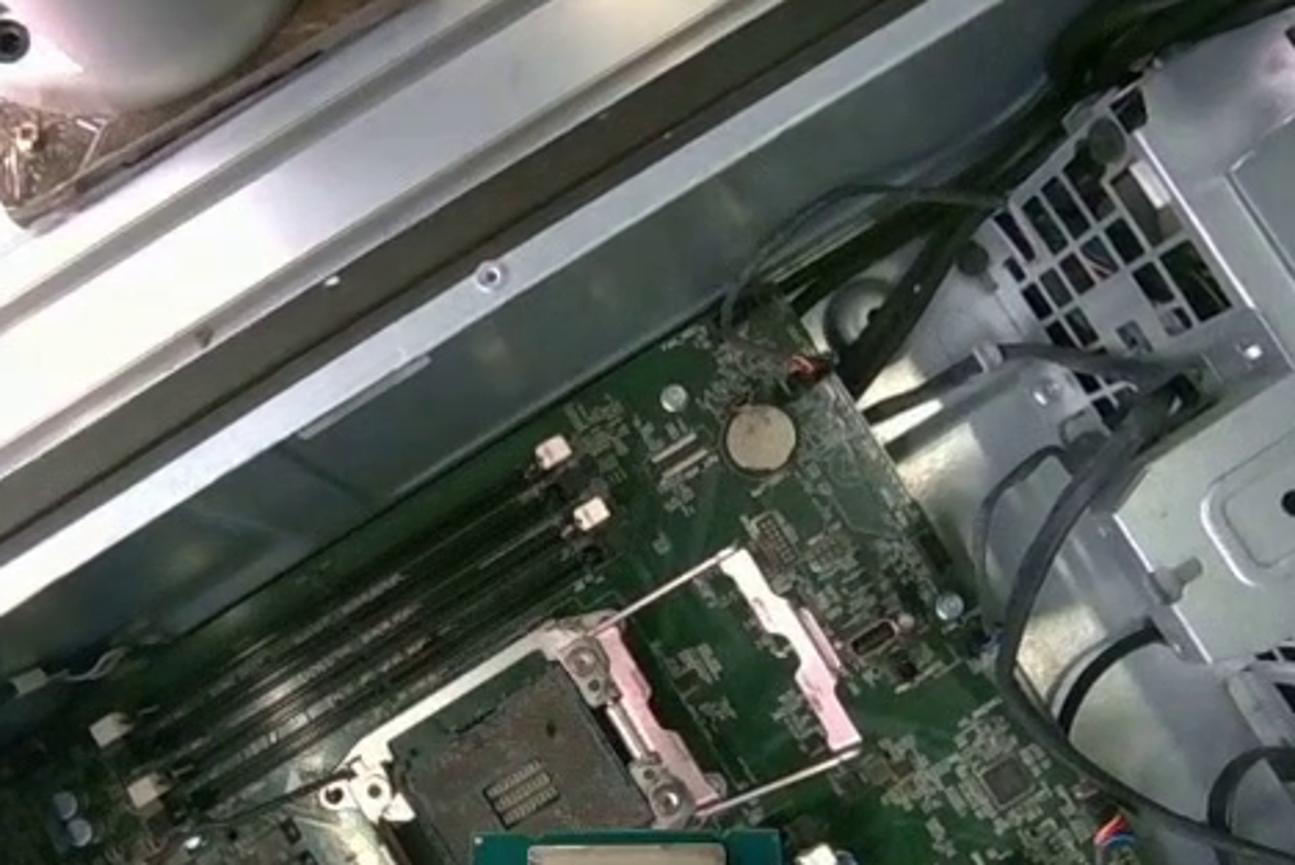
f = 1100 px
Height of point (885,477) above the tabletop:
1.6 cm.
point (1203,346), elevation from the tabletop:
7.3 cm.
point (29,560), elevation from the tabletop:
16.9 cm.
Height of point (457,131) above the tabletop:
0.0 cm.
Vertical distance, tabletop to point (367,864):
2.0 cm.
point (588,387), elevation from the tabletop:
1.9 cm.
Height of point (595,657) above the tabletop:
2.5 cm.
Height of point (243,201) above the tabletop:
0.0 cm.
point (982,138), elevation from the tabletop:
2.3 cm.
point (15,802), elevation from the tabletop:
2.1 cm.
